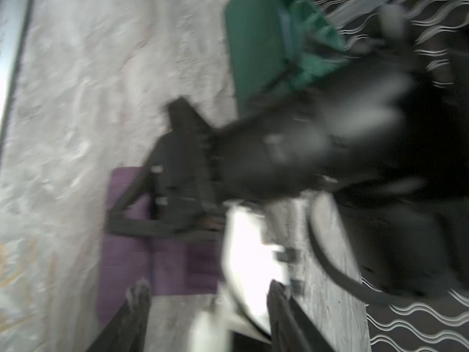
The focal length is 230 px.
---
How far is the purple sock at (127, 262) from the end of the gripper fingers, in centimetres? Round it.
11
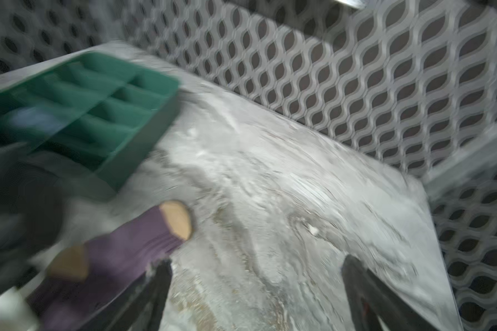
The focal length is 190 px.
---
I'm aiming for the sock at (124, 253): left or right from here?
left
